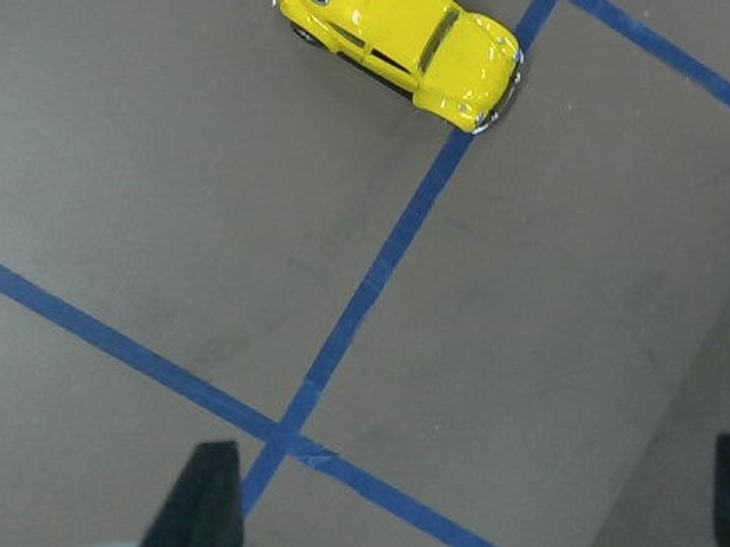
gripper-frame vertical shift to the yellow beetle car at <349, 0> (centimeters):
up by 11.3
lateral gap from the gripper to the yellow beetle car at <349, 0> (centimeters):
left by 3.9
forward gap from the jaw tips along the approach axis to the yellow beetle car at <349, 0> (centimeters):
16.3
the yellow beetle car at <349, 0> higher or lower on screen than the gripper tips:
higher
